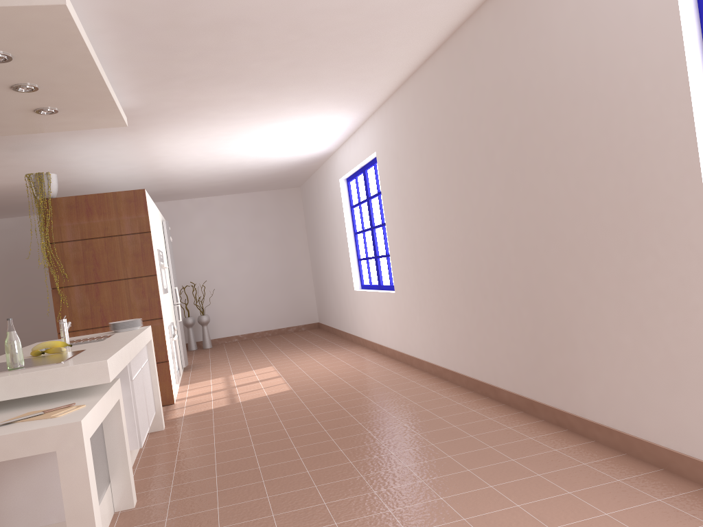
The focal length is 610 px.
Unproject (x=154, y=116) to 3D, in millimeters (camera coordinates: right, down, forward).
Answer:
(-1634, -1223, 5057)

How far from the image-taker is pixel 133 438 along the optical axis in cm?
361

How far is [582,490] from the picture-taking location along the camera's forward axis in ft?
8.34

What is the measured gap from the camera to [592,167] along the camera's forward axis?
9.37 feet

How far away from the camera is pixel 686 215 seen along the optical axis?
2.35 meters

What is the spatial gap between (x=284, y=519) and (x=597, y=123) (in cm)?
226

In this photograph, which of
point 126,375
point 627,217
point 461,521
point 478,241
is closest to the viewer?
point 461,521

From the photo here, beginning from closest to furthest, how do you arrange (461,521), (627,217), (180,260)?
(461,521) → (627,217) → (180,260)

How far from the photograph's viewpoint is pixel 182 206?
10226 millimetres

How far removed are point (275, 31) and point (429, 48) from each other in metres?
1.22

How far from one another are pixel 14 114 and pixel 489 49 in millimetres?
3124

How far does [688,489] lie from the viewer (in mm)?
2413

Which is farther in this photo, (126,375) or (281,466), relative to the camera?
(126,375)

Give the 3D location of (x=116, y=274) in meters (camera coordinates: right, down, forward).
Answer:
(-2.13, 0.10, 5.51)

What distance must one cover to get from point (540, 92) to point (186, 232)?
26.2 feet

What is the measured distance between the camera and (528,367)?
369cm

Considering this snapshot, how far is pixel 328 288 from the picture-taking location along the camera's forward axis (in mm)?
9446

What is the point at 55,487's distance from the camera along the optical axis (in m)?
2.58

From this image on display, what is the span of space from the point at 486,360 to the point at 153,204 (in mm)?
3953

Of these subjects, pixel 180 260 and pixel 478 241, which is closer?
pixel 478 241

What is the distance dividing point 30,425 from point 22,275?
8.45 metres

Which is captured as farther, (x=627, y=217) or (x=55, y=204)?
(x=55, y=204)

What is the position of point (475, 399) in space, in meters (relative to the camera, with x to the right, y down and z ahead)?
(0.87, 0.96, 4.27)
